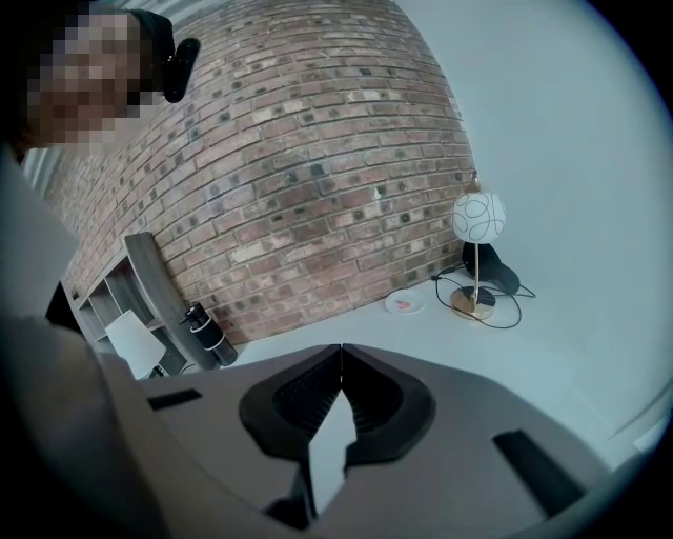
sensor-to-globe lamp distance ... 0.26 m
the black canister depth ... 0.42 m
